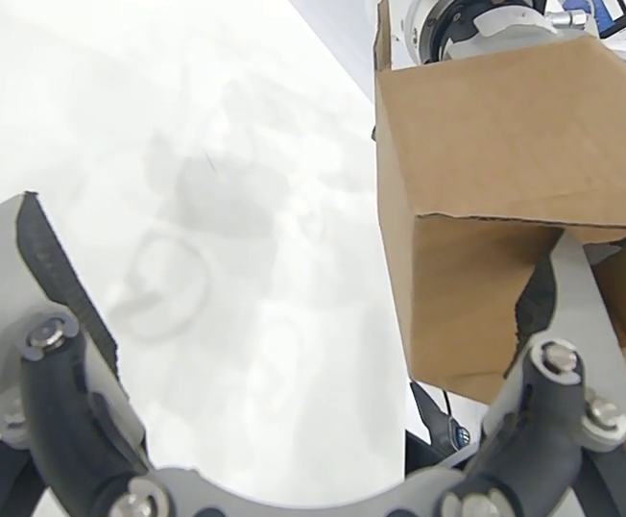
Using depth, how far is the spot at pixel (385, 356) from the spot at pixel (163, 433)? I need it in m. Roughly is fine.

Close to 0.27 meters.

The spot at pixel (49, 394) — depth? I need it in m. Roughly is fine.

0.07 meters.

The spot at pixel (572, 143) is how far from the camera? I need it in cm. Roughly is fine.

The camera is 12 centimeters from the spot at pixel (572, 143).

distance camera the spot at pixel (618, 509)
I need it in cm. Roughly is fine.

Close to 7 centimeters.

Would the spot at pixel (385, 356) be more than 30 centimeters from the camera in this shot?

yes

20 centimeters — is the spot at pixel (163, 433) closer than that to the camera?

no

